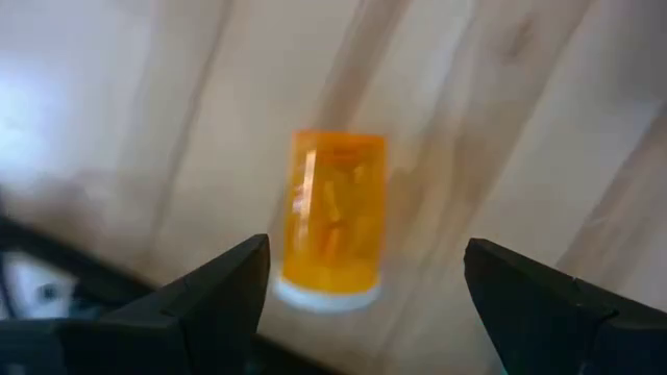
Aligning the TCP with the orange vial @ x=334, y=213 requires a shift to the left.
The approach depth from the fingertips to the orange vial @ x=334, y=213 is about 28 mm.
